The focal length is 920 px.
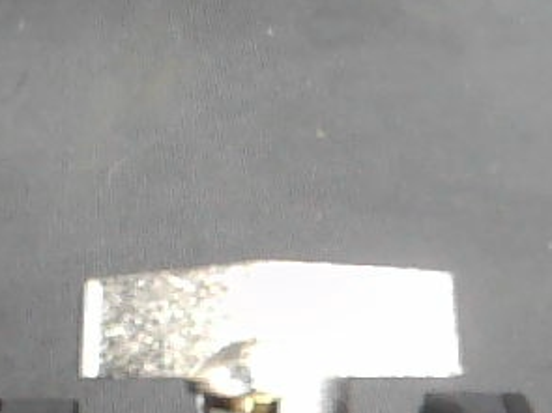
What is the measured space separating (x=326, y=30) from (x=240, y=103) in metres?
0.108

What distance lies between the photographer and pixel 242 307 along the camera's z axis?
121 mm

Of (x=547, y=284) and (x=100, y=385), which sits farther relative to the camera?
(x=547, y=284)

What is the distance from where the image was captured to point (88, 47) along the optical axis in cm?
71.7

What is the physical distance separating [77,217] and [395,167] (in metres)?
0.221

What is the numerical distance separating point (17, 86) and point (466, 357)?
15.19 inches

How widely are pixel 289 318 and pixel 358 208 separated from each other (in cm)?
50.3

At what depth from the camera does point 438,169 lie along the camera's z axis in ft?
2.122

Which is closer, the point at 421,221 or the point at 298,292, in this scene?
the point at 298,292

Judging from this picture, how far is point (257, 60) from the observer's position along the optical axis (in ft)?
2.342

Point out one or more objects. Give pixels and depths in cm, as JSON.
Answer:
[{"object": "conveyor", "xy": [219, 64], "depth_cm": 70.9}]

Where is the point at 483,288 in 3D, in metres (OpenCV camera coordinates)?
(0.129, 0.051, 0.582)

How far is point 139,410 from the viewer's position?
0.507 meters

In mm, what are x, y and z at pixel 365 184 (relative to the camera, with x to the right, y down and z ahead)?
(61, -16, 635)

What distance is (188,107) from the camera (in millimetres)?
678

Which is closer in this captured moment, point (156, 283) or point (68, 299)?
point (156, 283)

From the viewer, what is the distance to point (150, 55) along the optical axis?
71.3 cm

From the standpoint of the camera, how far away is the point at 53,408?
0.115 metres
